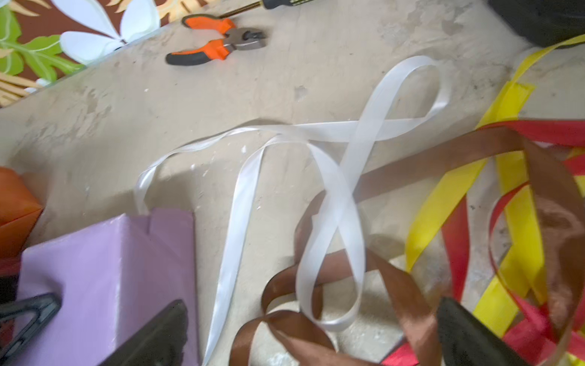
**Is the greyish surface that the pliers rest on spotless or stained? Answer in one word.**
Stained

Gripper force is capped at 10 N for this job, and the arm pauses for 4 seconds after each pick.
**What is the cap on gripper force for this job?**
10 N

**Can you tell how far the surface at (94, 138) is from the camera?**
41.0 cm.

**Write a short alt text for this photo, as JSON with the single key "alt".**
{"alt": "Colourful ribbons in a tangle, with orange-handled pliers and a purple object nearby"}

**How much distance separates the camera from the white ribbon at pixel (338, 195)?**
It's 22.8 cm away.

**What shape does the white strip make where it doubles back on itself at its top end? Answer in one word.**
Loop

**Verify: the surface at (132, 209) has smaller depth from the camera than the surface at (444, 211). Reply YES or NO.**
NO

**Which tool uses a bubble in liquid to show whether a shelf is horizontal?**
A spirit level

